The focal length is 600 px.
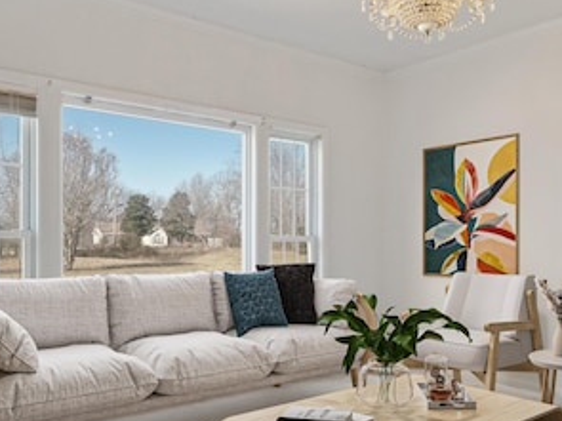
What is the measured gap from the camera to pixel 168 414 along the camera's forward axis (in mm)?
3850

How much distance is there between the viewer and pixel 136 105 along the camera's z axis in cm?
436

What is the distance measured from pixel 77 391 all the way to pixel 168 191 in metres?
2.13

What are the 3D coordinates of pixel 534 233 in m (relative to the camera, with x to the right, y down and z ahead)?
(1.97, 0.18, 4.55)

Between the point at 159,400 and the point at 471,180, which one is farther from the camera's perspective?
the point at 471,180

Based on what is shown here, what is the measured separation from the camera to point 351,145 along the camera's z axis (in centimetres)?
561

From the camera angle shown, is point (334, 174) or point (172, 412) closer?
point (172, 412)

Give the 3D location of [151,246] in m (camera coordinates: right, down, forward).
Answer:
(-0.98, 0.28, 4.59)

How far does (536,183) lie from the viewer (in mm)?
4554

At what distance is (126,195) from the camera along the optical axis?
4469 mm

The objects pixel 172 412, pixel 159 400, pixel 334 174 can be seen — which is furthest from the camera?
pixel 334 174

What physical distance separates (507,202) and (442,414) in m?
2.88

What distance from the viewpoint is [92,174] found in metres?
4.31

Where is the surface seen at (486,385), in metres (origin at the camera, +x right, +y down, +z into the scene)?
(1.30, 1.10, 3.64)

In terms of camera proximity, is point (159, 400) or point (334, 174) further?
point (334, 174)

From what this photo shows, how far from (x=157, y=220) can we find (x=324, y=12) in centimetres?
198

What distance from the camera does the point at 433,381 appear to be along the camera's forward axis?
2.39 metres

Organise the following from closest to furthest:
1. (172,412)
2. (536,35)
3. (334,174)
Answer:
1. (172,412)
2. (536,35)
3. (334,174)

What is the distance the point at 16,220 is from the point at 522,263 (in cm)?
367

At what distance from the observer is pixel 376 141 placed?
5.81 metres

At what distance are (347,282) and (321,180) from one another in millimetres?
1330

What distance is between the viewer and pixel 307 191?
543 centimetres

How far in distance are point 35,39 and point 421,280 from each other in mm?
3629
